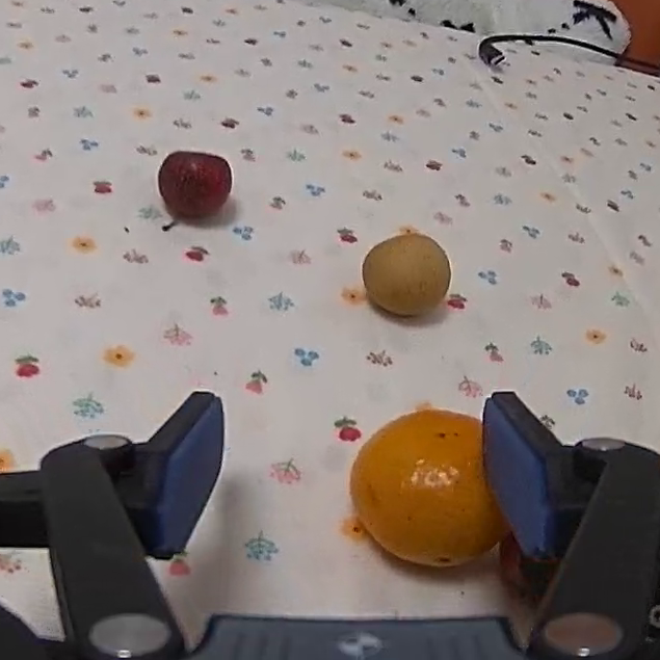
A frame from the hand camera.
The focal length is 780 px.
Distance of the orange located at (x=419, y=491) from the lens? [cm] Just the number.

16.1

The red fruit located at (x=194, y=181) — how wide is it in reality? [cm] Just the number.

2.4

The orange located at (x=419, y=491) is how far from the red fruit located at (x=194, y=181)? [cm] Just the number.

13.2

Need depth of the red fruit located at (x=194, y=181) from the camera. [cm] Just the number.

24.9

